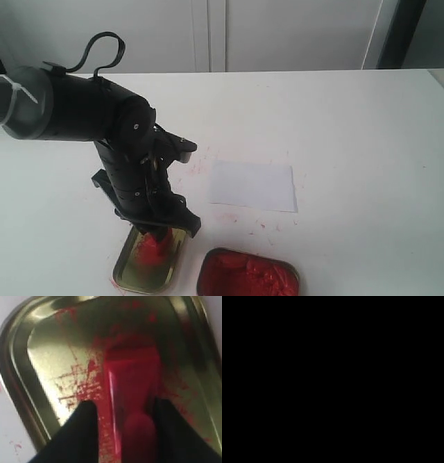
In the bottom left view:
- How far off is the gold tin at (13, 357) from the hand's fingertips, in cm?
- approximately 5.5 centimetres
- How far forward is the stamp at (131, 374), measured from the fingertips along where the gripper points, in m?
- approximately 0.009 metres
